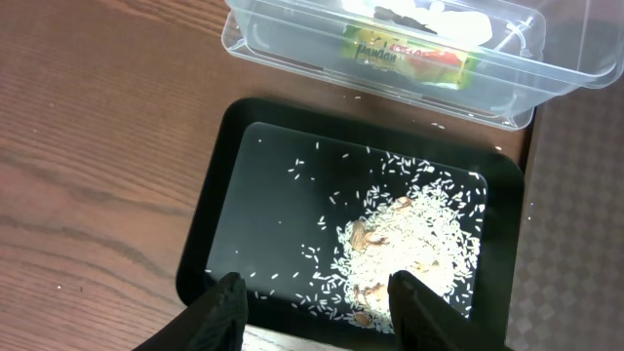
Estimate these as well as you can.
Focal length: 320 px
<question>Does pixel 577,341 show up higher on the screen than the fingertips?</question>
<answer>no</answer>
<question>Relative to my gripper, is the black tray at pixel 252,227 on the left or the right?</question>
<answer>left</answer>
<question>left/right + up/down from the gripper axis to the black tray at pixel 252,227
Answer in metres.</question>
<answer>0.059 left, 0.104 down</answer>
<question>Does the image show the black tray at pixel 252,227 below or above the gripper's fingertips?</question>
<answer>above</answer>
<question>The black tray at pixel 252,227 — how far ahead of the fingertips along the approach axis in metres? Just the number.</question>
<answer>0.178</answer>
